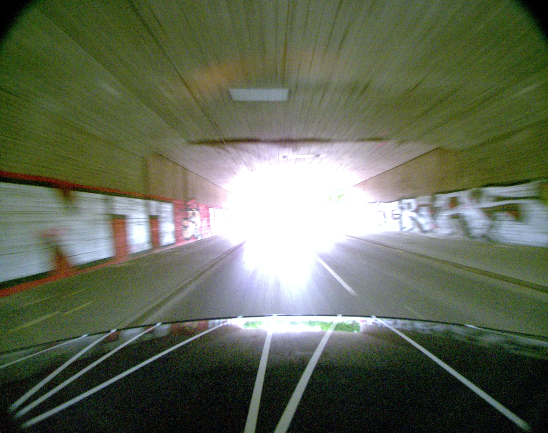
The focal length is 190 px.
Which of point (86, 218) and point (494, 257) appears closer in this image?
point (86, 218)

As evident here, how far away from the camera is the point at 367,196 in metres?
18.0

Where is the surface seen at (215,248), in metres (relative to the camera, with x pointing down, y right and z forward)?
(1.60, -3.17, 10.20)

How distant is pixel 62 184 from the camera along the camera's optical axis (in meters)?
5.04

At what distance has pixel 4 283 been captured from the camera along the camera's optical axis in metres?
3.89

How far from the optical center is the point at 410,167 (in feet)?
39.6

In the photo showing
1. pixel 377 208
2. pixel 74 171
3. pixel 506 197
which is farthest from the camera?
pixel 377 208

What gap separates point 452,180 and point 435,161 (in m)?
1.52

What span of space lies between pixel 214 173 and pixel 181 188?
8.49 feet

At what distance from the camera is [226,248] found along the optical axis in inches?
397

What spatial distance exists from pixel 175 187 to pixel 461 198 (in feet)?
46.5

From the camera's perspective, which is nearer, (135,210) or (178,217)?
(135,210)

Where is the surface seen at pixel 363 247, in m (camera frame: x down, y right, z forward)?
(1.44, 4.51, 9.77)

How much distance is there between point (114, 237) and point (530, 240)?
14.0 m

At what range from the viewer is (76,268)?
5.27 metres

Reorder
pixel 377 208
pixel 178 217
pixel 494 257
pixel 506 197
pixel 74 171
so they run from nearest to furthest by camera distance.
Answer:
pixel 74 171
pixel 494 257
pixel 506 197
pixel 178 217
pixel 377 208

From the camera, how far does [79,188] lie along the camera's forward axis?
5.48 meters

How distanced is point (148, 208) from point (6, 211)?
4.37m

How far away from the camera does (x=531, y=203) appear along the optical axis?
21.0ft

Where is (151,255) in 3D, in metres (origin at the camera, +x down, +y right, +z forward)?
(1.60, -5.38, 8.37)

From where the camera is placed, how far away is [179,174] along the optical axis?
11152 mm

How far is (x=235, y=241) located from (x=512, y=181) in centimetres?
1288

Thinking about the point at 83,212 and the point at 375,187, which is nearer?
the point at 83,212
